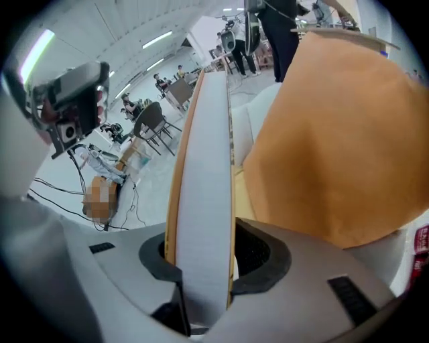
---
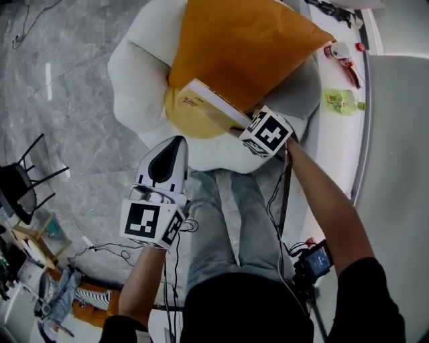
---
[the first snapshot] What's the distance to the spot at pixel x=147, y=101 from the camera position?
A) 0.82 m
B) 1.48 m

B

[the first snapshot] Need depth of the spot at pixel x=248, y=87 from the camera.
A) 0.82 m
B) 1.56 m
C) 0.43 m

B

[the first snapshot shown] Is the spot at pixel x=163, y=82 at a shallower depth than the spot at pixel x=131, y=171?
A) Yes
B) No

B

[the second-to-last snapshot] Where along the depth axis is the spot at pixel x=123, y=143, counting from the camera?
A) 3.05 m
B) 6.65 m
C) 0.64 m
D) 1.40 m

D

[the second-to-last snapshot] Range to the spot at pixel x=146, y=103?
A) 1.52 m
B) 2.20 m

A

